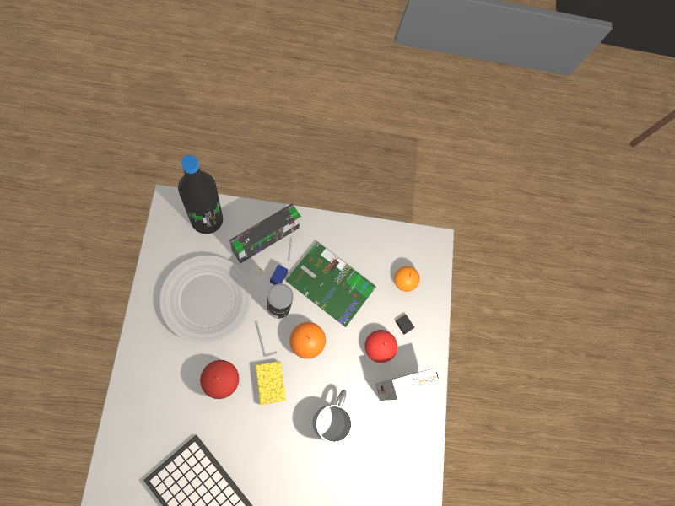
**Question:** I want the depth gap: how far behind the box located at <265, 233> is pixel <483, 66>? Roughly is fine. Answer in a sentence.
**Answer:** Along the depth axis, pixel <483, 66> lies beyond the box located at <265, 233> by 1.2 m.

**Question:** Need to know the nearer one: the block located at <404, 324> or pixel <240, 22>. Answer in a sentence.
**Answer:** Looking at the block located at <404, 324> and pixel <240, 22>, what sits nearer the lens is the block located at <404, 324>.

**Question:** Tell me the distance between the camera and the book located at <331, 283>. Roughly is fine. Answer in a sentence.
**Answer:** The photo places the book located at <331, 283> at a depth of 1.2 m.

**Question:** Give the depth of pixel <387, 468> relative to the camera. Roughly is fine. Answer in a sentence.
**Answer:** The depth of pixel <387, 468> is 1.1 m.

